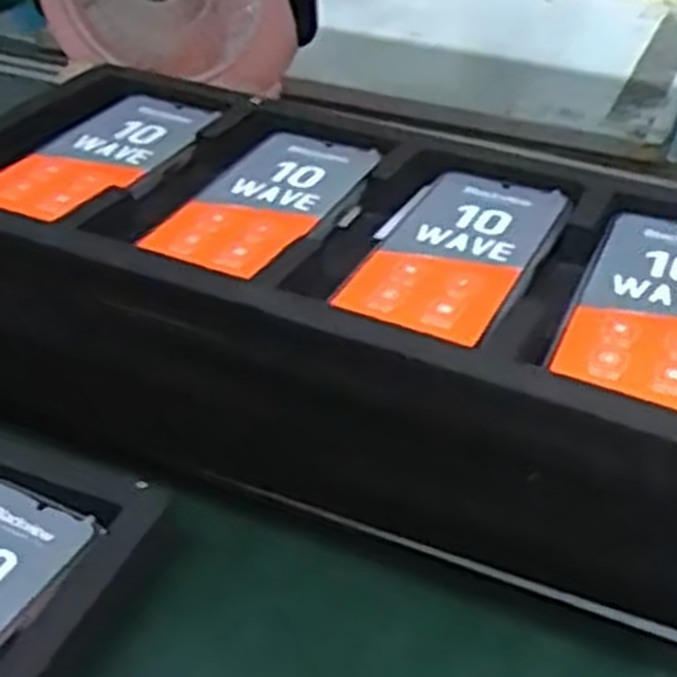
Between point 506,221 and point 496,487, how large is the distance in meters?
0.159

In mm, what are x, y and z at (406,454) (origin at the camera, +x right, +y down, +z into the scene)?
(32, 55, 483)

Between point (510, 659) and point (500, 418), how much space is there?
0.428 feet

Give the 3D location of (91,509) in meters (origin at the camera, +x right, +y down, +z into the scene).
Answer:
(-0.127, 0.087, 0.524)

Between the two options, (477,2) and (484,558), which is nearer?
(484,558)

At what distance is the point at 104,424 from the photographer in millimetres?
577

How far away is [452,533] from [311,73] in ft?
2.061

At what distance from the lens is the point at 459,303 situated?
0.486m

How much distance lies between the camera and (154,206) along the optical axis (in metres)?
0.571

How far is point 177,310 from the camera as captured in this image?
48.1 centimetres

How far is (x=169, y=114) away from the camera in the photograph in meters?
0.655

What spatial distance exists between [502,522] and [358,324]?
0.116 metres

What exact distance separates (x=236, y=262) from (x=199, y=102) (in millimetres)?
199

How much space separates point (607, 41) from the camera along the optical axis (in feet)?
3.904

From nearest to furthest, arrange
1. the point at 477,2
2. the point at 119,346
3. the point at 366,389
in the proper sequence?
1. the point at 366,389
2. the point at 119,346
3. the point at 477,2

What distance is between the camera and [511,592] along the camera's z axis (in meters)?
0.509

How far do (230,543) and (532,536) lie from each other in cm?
17.5

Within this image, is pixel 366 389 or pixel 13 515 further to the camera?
pixel 13 515

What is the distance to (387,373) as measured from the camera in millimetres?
446

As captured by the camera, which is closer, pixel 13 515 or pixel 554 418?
pixel 554 418

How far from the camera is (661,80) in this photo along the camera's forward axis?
1.057m

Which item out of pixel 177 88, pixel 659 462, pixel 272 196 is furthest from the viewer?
pixel 177 88

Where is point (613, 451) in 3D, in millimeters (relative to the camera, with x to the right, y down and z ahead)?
(109, 45, 405)
